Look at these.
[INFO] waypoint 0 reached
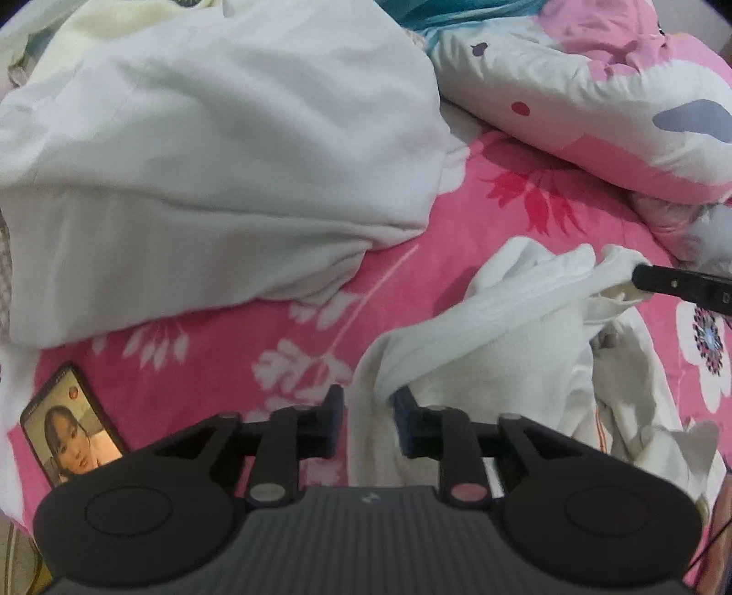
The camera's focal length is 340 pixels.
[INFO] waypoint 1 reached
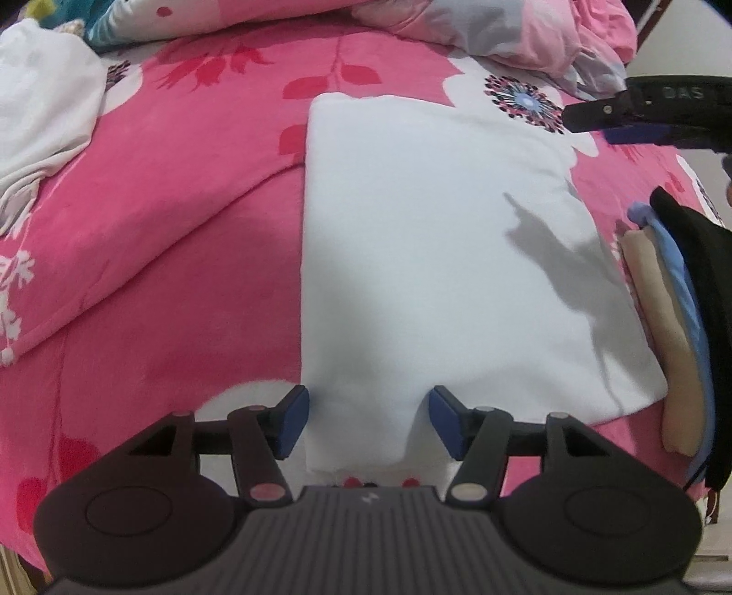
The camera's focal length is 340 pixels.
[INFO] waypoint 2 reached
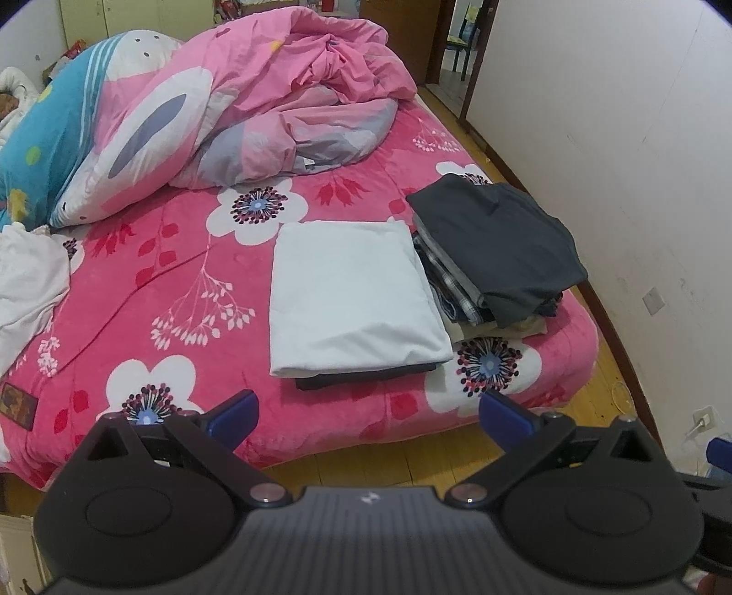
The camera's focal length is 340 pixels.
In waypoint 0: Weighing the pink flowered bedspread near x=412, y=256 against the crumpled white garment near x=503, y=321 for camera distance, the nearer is the crumpled white garment.
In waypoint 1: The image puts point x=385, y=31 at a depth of 0.341 metres.
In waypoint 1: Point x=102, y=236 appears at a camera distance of 0.189 metres.
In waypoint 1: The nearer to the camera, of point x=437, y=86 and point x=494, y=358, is point x=494, y=358.
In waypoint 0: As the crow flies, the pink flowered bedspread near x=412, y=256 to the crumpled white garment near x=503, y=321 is 0.134 metres.
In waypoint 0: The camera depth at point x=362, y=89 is 0.203 metres.
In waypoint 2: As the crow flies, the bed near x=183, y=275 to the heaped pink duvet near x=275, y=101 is 0.500 metres.
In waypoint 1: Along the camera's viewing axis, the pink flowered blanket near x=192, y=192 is 0.214 metres out.
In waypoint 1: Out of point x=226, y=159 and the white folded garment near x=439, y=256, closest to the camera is the white folded garment near x=439, y=256.
